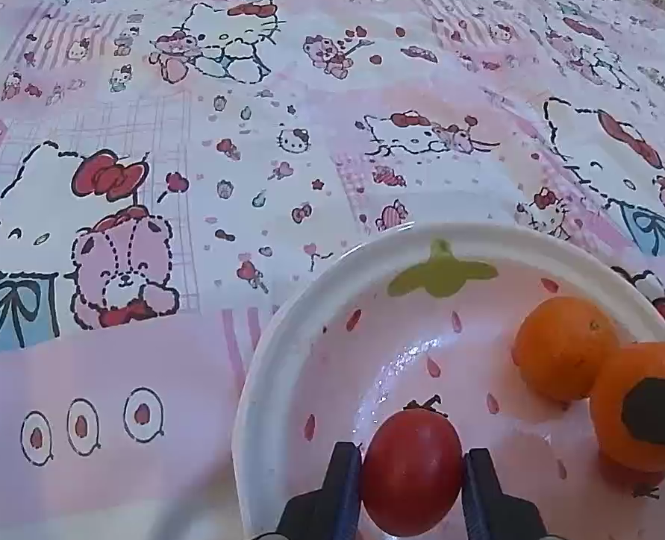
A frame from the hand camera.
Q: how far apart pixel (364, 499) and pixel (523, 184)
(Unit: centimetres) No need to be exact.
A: I get 18 centimetres.
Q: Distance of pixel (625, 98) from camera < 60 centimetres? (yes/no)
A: yes
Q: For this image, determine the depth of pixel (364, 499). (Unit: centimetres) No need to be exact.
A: Roughly 11 centimetres from the viewpoint.
